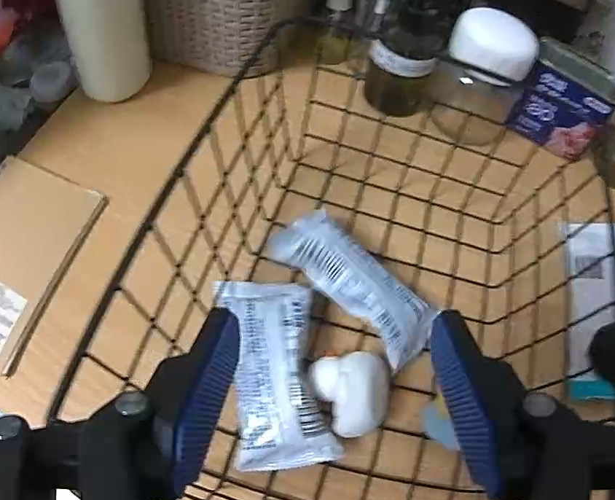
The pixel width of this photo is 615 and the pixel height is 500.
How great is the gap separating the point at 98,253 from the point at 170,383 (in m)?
0.228

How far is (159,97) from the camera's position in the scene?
1.176 feet

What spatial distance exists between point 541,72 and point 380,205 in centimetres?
18.4

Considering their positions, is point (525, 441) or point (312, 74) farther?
point (312, 74)

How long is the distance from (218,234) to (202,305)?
0.056 meters

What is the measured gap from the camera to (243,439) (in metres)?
0.222

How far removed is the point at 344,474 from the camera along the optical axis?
0.775 ft

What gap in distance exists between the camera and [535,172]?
36.4cm

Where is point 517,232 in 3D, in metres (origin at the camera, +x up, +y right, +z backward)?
(0.010, 0.168, -0.330)

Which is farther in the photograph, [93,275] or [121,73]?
[121,73]

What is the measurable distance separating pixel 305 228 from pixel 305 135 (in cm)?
8.3

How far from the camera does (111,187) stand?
31.0 centimetres

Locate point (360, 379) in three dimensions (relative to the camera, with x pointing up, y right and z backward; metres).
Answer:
(-0.067, 0.026, -0.224)

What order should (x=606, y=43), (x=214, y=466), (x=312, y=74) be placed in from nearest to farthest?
(x=214, y=466) → (x=312, y=74) → (x=606, y=43)

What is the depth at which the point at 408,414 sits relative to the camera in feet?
0.842

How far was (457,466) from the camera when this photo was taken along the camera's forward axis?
242 millimetres

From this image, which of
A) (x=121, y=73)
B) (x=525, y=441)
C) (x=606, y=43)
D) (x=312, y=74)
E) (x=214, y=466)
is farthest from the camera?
(x=606, y=43)

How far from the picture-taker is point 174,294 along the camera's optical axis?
11.04 inches

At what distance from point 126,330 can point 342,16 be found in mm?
312

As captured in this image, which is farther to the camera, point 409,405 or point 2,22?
point 2,22

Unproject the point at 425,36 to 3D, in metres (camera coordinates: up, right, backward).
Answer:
(0.166, 0.093, -0.313)

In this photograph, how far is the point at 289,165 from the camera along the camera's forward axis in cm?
33.9

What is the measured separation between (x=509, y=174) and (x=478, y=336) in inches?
6.18
